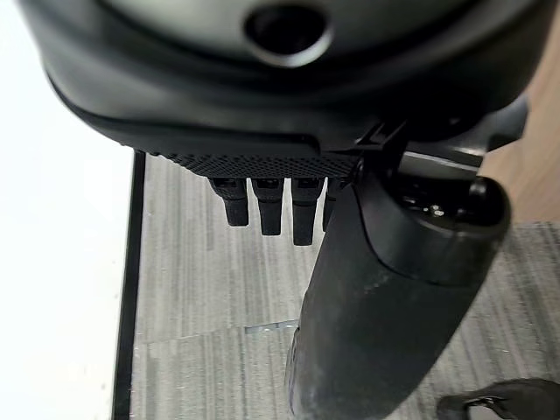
### Please tell me the depth of the spot at pixel (146, 194) as seen from the camera. Use centimetres. Roughly is fine. Digits only.
79

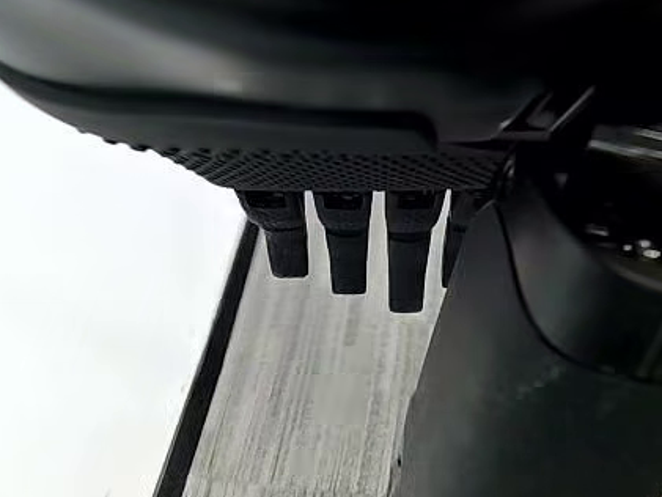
### Please tell me the depth of the spot at pixel (392, 304) as seen from the camera. Use centimetres. Roughly is fine. Digits only.
18

